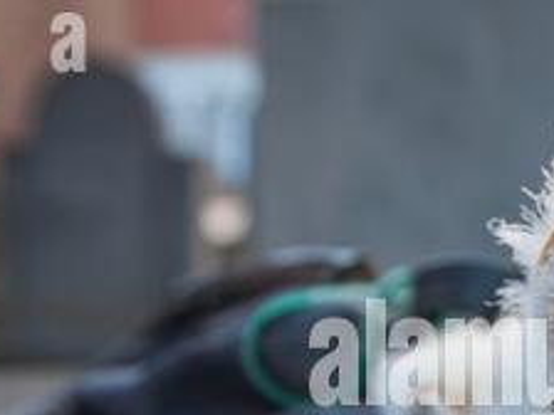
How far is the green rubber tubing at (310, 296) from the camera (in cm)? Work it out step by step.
Opposite edges: (265, 396), (408, 266)
True span ≈ 7.3 cm
Apparent span = √((408 - 265)² + (396 - 266)²) = 193 px
Focal length ≈ 2060 px
Distance = focal length · true span / apparent span = 2060 · 7.3 / 193 = 77.9 cm
